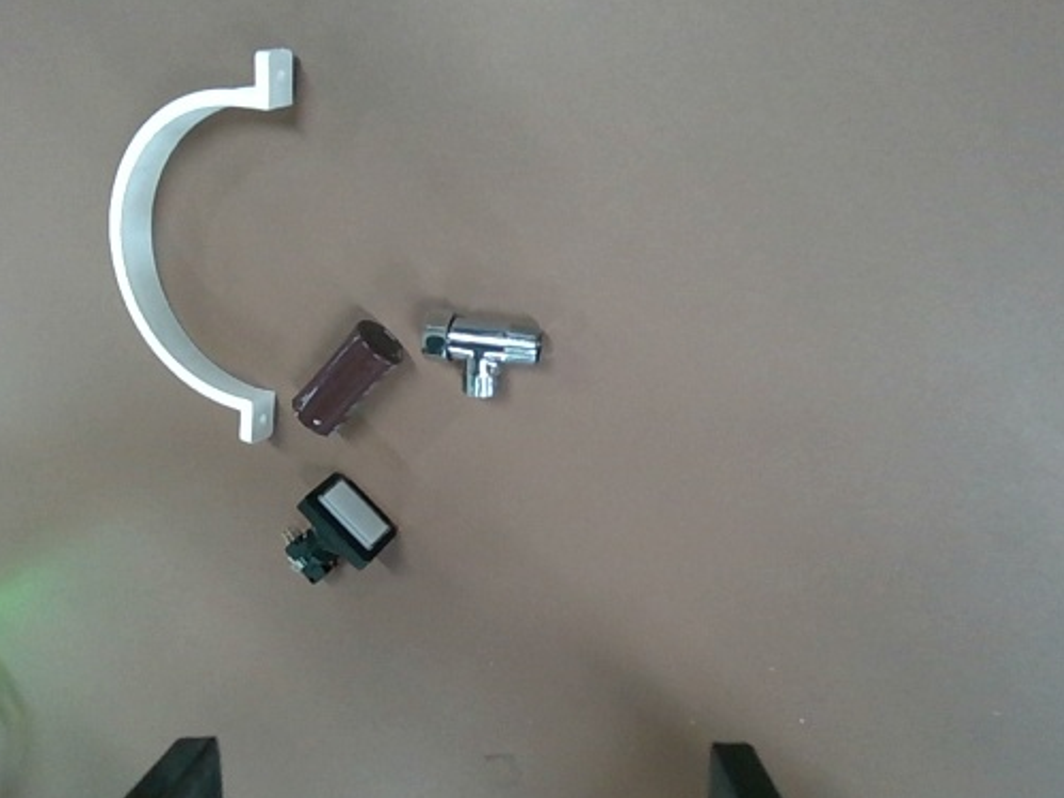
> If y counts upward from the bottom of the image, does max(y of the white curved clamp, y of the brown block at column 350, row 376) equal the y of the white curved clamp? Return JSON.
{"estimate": "yes"}
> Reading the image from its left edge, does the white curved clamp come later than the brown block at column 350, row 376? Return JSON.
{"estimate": "no"}
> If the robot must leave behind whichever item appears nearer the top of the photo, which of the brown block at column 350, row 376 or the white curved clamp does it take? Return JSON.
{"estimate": "the brown block"}
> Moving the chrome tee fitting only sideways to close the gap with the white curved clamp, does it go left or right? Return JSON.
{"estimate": "left"}
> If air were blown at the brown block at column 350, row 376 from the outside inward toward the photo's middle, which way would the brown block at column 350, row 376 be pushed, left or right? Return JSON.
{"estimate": "right"}
